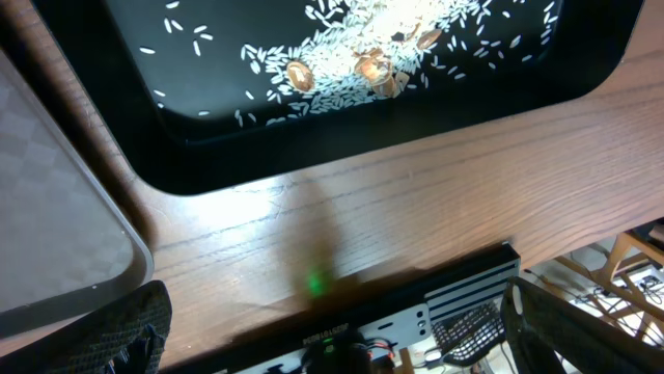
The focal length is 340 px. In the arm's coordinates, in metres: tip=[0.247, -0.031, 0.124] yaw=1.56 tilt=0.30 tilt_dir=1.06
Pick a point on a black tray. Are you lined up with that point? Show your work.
Black tray: at (192, 154)
Going straight down, the gripper lands at: (273, 128)
Offset right in the image: about -0.049 m
Offset up in the image: about -0.012 m
Image right, in the arm's axes = (cos(yaw), sin(yaw)) = (cos(1.56), sin(1.56)) = (0.011, 1.000)
Image up, in the arm's axes = (-sin(yaw), cos(yaw)) = (-1.000, 0.011)
Move = offset right * image right + offset up * image up = -0.049 * (0.011, 1.000) + (-0.012) * (-1.000, 0.011) = (0.011, -0.049) m
Goal = tip + move = (0.247, -0.031) + (0.011, -0.049) = (0.258, -0.080) m
Distance to move = sqrt(0.011^2 + (-0.049)^2) = 0.050 m
Lined up (within 0.02 m)? 0.050 >= 0.02, so no
